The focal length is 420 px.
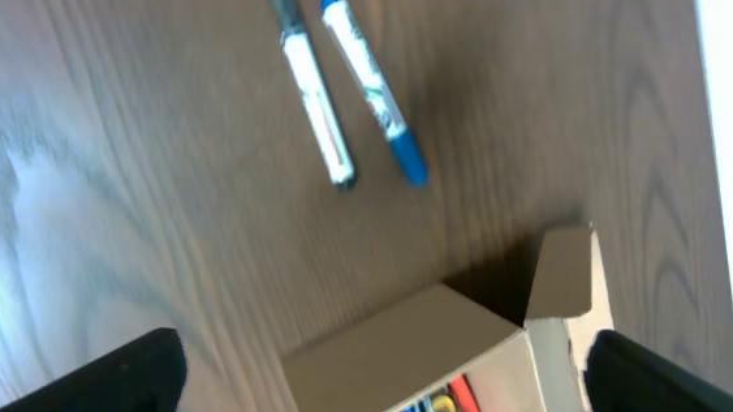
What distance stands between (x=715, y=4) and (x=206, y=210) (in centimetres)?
49.8

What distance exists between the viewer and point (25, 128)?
0.23m

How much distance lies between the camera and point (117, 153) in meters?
0.25

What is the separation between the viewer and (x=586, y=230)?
1.123ft

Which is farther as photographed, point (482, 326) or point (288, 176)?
point (288, 176)

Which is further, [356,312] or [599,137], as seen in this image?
[599,137]

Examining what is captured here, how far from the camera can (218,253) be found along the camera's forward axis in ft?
0.90

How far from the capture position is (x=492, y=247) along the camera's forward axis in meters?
0.35

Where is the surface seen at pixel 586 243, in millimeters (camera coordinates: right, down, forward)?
(172, 29, 322)

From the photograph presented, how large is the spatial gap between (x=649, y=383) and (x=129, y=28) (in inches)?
11.11

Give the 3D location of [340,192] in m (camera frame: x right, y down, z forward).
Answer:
(-0.018, -0.010, 0.298)

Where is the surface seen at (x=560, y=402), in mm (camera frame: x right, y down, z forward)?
(136, 137, 290)

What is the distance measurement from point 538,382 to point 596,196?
207 millimetres

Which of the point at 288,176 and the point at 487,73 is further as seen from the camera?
the point at 487,73

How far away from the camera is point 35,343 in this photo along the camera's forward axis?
24.6 cm

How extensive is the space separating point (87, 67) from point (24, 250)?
107 mm

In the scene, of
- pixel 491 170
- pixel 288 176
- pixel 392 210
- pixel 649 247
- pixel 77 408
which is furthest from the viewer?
pixel 649 247

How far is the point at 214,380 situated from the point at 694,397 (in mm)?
282

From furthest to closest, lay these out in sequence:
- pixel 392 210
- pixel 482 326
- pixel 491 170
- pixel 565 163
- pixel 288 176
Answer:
pixel 565 163, pixel 491 170, pixel 392 210, pixel 288 176, pixel 482 326

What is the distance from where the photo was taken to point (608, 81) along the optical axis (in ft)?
1.22

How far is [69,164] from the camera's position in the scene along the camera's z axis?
0.788ft

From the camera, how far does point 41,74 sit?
23.1 cm

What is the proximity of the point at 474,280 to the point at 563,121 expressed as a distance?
15.8 cm
